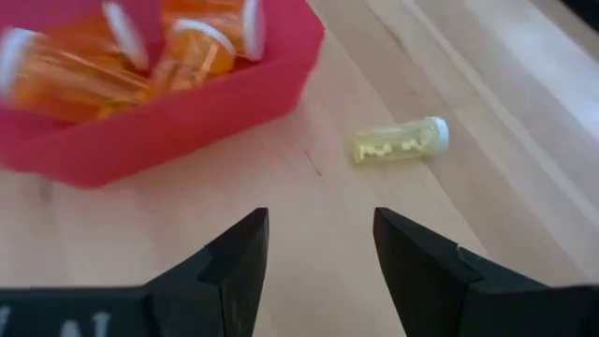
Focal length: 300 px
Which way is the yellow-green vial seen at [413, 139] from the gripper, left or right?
Right
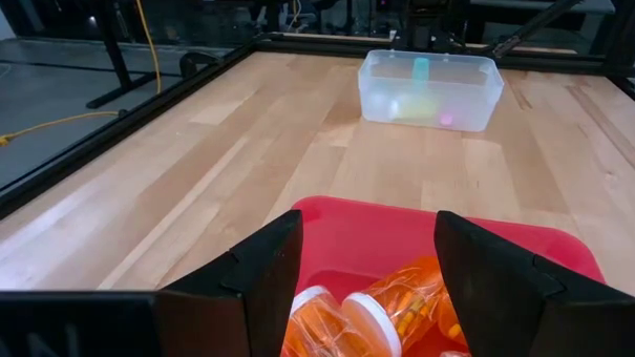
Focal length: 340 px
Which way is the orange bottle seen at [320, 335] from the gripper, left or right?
Left
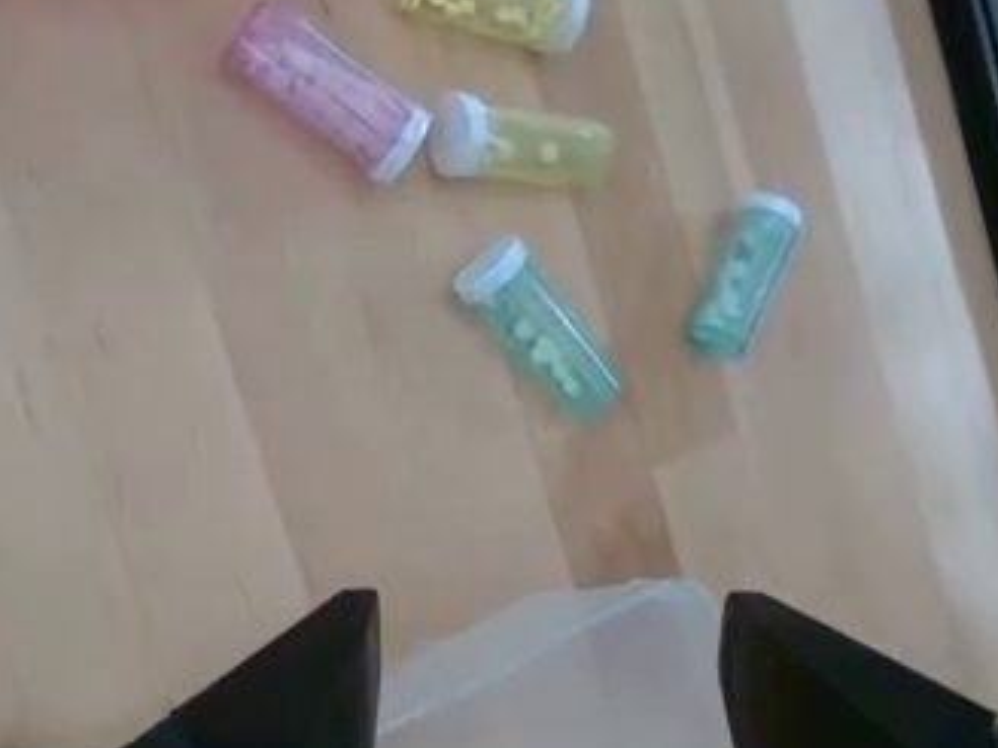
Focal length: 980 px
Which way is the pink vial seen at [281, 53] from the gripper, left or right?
Left
